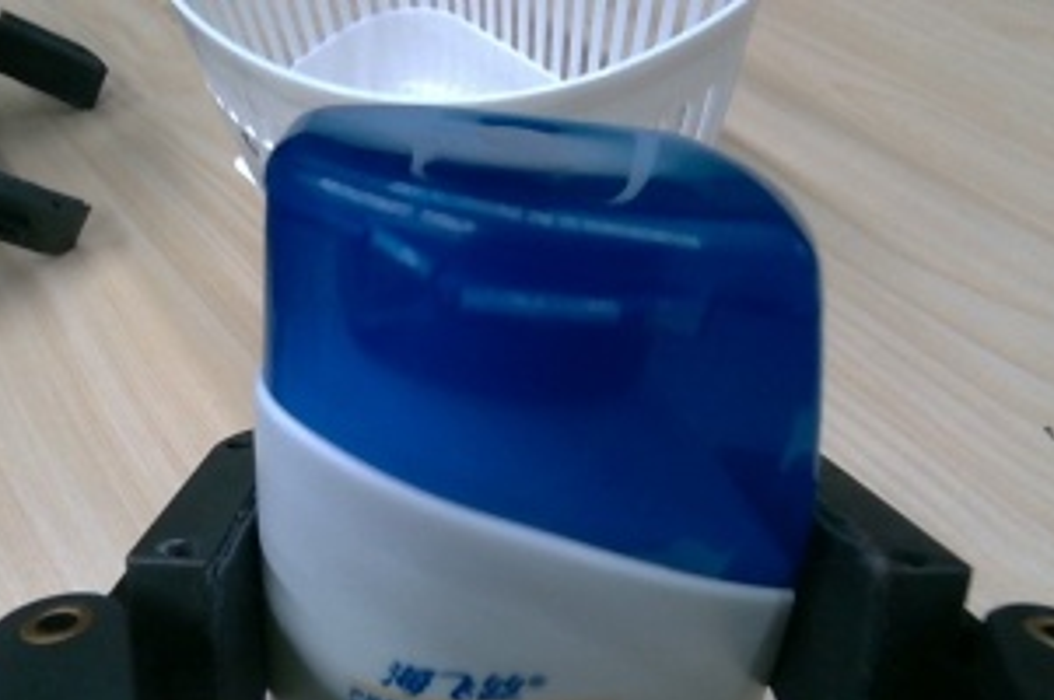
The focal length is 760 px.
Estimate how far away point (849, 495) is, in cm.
8.0
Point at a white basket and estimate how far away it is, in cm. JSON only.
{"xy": [600, 40], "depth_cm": 25.1}
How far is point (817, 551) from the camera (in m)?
0.077
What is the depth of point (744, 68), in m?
0.293
